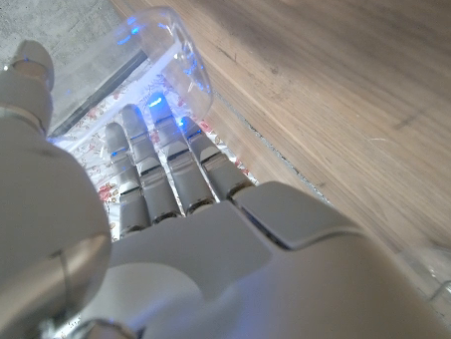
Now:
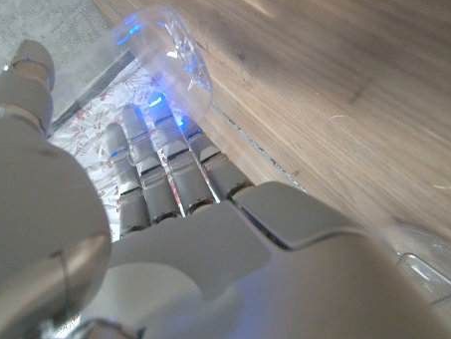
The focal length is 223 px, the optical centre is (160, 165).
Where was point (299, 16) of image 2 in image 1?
[347, 43]
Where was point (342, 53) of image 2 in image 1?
[393, 82]
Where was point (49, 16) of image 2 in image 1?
[65, 15]
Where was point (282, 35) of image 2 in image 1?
[324, 57]
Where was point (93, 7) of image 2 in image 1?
[108, 6]
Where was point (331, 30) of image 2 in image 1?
[382, 60]
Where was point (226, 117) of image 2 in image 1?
[248, 123]
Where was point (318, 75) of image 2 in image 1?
[361, 99]
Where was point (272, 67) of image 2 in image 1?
[308, 85]
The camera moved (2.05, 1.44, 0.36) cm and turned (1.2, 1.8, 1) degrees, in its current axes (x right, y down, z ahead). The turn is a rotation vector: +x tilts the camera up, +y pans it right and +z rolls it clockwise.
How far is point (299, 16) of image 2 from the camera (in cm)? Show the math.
Same point in image 1: (347, 43)
Lens distortion: small, but non-square pixels can throw off triangulation
Depth ≈ 12.0 cm
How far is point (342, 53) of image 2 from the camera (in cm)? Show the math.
Same point in image 1: (393, 82)
Lens distortion: small, but non-square pixels can throw off triangulation
Depth ≈ 11.3 cm
